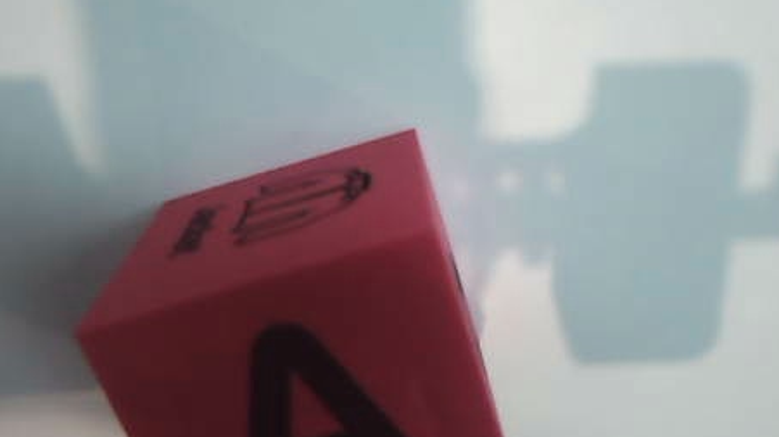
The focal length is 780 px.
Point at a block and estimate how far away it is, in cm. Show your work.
Location: (280, 342)
Opposite edges: (120, 422), (471, 321)
Size in the image = sqrt((471 - 120)^2 + (422 - 321)^2) = 365 px
Physical size ≈ 4.9 cm
Depth = focal length * physical size / size in the image = 780 * 4.9 / 365 = 10.5 cm
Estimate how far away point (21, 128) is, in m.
0.148
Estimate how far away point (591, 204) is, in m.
0.161
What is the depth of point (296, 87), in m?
0.149
